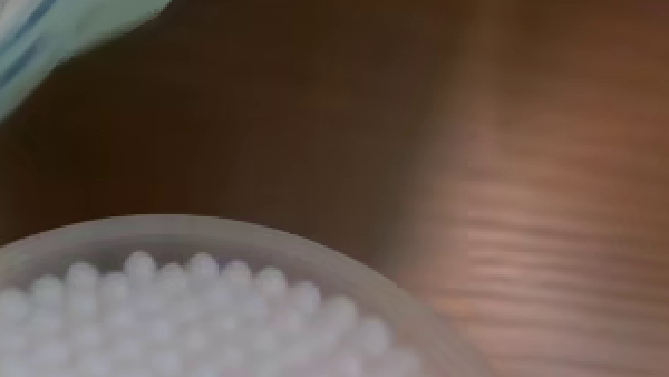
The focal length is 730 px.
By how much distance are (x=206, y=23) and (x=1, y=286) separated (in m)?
0.044

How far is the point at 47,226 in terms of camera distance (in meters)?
0.109

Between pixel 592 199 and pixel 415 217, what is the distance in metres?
0.037

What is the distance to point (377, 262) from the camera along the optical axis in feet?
0.468

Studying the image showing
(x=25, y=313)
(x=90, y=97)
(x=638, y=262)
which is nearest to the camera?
(x=25, y=313)

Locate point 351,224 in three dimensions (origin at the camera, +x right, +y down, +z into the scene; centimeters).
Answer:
(0.2, 0.6, 13.3)

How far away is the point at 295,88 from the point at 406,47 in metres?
0.017

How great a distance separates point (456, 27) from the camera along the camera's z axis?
4.49 inches

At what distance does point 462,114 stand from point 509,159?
0.016m

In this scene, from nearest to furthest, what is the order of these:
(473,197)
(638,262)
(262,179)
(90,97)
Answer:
(90,97) < (262,179) < (473,197) < (638,262)

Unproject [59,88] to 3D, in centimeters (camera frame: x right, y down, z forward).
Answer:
(-3.8, -1.4, 9.5)

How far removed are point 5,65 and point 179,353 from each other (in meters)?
0.036

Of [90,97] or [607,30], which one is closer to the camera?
[90,97]

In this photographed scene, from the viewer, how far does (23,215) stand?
106 millimetres

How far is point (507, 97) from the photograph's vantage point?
0.127m

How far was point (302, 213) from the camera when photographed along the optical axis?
5.01 inches

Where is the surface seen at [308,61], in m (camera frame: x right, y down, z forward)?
(-0.004, -0.018, 0.108)

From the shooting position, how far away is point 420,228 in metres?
0.141

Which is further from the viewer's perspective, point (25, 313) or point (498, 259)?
point (498, 259)

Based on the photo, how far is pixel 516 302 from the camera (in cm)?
16.7

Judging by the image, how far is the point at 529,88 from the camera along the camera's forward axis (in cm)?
12.7

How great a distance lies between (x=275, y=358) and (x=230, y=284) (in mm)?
12
